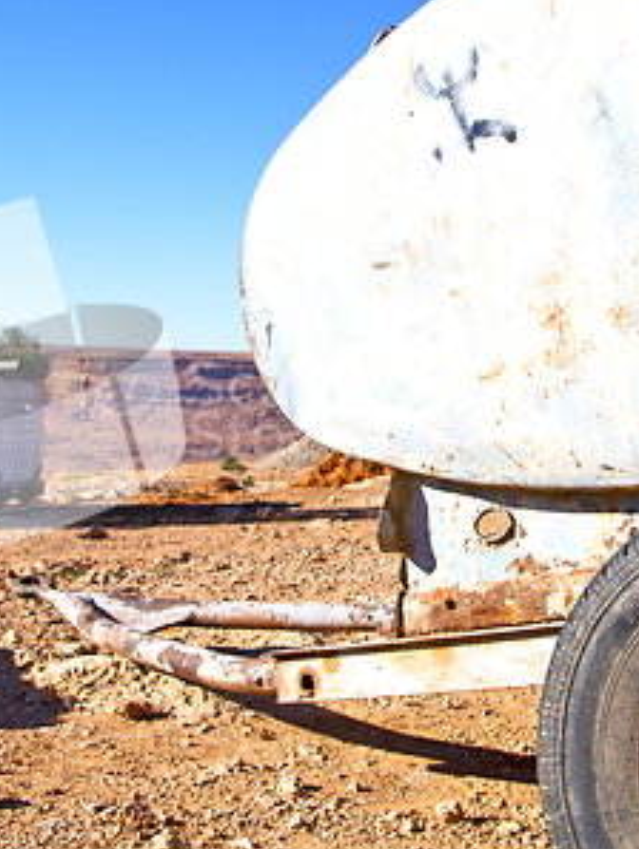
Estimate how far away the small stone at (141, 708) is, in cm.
444.1
